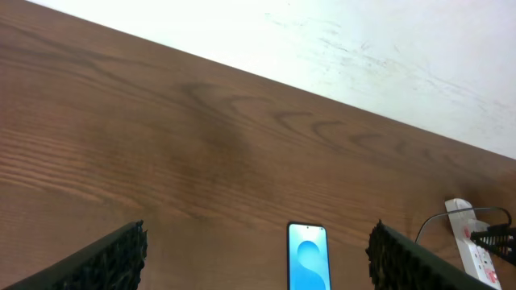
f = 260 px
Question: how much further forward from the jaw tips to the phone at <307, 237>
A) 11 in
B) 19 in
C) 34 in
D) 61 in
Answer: A)

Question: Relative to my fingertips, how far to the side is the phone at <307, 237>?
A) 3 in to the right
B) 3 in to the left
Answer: A)

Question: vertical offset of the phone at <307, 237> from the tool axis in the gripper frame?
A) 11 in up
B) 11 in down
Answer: B)

